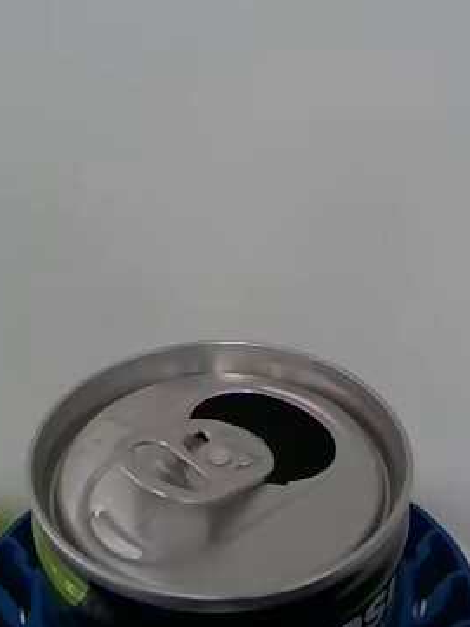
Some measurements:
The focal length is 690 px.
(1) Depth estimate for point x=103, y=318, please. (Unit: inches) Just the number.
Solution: 11.8
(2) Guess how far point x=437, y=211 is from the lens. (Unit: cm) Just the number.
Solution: 25.6
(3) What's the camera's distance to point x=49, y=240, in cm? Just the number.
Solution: 28.5
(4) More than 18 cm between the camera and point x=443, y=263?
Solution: yes
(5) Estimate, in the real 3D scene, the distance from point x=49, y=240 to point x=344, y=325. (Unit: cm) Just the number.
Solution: 12.8
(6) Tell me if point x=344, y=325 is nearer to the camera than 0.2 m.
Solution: no
